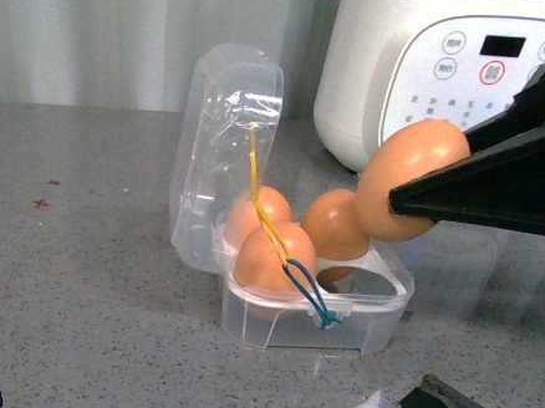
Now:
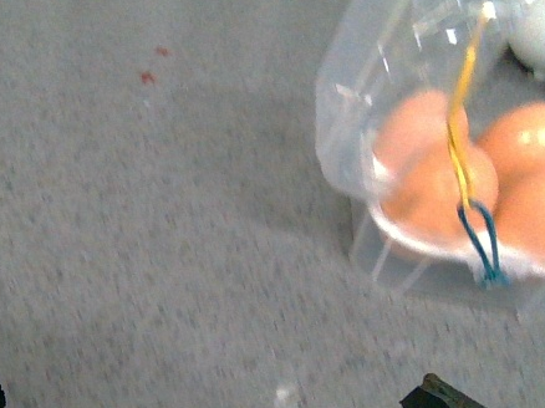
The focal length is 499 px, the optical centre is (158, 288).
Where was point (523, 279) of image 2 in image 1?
[352, 318]
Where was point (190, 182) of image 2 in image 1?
[80, 282]
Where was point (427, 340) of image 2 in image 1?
[288, 383]
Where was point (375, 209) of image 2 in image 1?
[229, 280]
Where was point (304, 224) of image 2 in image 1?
[180, 305]
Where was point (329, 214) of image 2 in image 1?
[201, 294]
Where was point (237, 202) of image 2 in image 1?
[121, 293]
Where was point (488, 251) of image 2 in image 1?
[314, 297]
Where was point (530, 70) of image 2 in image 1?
[356, 173]
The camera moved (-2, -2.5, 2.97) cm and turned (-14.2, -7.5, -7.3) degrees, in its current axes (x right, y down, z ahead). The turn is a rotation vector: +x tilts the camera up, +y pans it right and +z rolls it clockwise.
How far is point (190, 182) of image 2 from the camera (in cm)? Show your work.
In image 1: (80, 282)
Lens distortion: small
Without the rotation = (80, 282) rotated by (14.2, 7.5, 7.3) degrees = (154, 150)
Disparity in x = 154 − 190 = -36 px
Pixels from centre = 154 − 158 = -4 px
Depth = (focal length × move right − pixels from centre × move ahead) ÷ disparity = (499 × (-2) − (-4) × 2.97) ÷ (-36) = (-998 − (-11.88)) ÷ (-36) = -986.12 ÷ (-36) = 27.4 cm
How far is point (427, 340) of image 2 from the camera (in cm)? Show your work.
In image 1: (288, 383)
Lens distortion: small
Without the rotation = (288, 383) rotated by (14.2, 7.5, 7.3) degrees = (352, 280)
Disparity in x = 352 − 427 = -75 px
Pixels from centre = 352 − 158 = 194 px
Depth = (focal length × move right − pixels from centre × move ahead) ÷ disparity = (499 × (-2) − 194 × 2.97) ÷ (-75) = (-998 − 576.18) ÷ (-75) = -1574.18 ÷ (-75) = 21.0 cm
